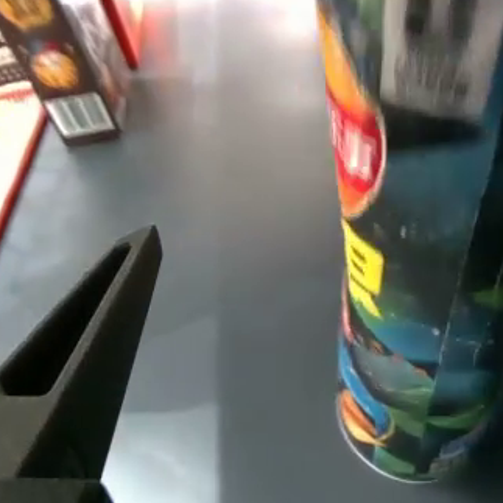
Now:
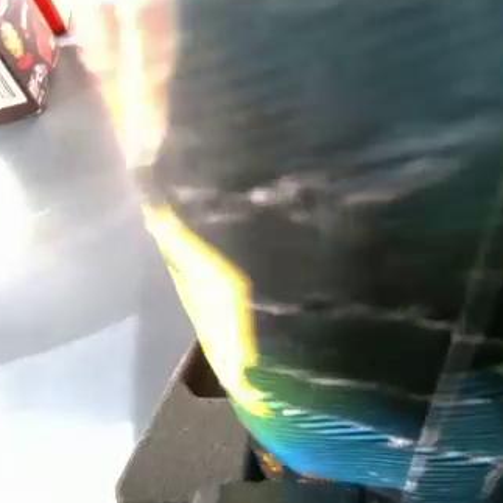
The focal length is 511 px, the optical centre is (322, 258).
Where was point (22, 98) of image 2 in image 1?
[109, 125]
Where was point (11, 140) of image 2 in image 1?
[98, 159]
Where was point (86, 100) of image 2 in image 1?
[155, 125]
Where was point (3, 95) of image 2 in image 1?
[95, 121]
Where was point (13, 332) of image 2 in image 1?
hidden
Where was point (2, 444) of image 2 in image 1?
hidden
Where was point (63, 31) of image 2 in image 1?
[135, 67]
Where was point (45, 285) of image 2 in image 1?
hidden
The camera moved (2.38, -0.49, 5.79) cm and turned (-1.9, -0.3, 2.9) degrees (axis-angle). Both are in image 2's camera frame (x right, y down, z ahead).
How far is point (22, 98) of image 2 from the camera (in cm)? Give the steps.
In image 1: (109, 125)
Lens distortion: small
Corrected for the turn = (109, 125) rotated by (1.9, 0.3, -2.9) degrees = (103, 118)
Disparity in x = 103 - 22 = 81 px
Pixels from centre = 103 - 322 = -219 px
Depth = (focal length * move right - pixels from centre * move ahead) / disparity = (511 * 2.38 - (-219) * 5.79) / 81 = (1216.18 - (-1268.01)) / 81 = 2484.19 / 81 = 30.7 cm
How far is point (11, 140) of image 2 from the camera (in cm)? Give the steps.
In image 1: (98, 159)
Lens distortion: small
Corrected for the turn = (98, 159) rotated by (1.9, 0.3, -2.9) degrees = (95, 153)
Disparity in x = 95 - 11 = 84 px
Pixels from centre = 95 - 322 = -227 px
Depth = (focal length * move right - pixels from centre * move ahead) / disparity = (511 * 2.38 - (-227) * 5.79) / 84 = (1216.18 - (-1314.33)) / 84 = 2530.51 / 84 = 30.1 cm
